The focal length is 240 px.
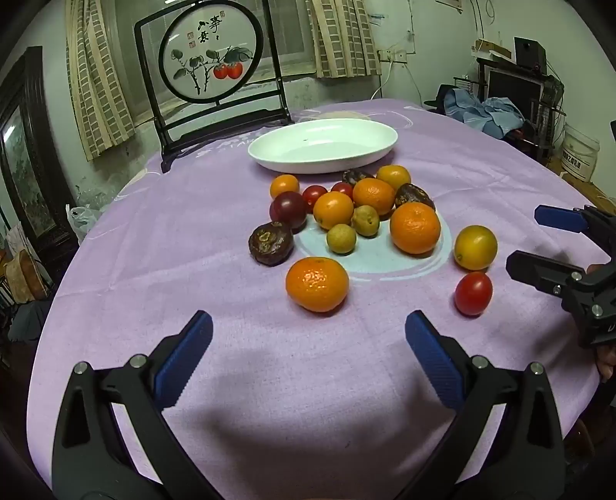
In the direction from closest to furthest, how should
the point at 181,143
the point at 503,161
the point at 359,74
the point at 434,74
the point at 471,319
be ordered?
the point at 471,319
the point at 503,161
the point at 181,143
the point at 359,74
the point at 434,74

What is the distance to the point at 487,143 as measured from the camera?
368 mm

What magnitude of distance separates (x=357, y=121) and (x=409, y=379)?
1.538ft

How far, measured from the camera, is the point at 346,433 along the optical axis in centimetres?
9.7

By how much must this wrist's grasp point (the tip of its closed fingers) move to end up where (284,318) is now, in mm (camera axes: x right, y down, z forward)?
(-16, 19, 34)

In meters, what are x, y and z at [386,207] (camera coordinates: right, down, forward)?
(0.078, -0.037, 0.223)

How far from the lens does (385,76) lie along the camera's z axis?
1066 mm

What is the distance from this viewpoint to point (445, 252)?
0.616ft

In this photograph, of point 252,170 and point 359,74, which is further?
point 359,74

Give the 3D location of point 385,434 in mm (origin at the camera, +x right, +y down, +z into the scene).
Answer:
(42, 103, 92)

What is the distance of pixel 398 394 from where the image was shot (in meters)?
0.109

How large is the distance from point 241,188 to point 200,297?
19.5 centimetres

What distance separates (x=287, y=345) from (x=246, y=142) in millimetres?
468

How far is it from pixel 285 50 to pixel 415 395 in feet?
4.573

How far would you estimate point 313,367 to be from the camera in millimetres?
134

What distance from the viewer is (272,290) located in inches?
7.32

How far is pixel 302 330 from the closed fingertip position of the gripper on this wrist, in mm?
35

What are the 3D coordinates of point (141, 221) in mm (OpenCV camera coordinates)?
(-262, -36, 306)

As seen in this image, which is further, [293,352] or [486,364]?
[293,352]

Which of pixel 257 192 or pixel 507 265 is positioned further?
pixel 257 192

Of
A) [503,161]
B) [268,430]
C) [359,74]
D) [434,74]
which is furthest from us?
[434,74]

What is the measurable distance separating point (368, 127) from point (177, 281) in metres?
0.426

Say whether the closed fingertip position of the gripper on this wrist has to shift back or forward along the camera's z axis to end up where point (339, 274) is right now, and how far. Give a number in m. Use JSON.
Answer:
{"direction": "forward", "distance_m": 0.025}

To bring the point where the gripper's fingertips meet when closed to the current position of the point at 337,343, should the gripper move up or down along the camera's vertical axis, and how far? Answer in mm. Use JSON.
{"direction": "down", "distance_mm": 30}

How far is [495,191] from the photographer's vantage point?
0.785 feet

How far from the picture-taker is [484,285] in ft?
0.409

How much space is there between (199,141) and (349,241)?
56.1 centimetres
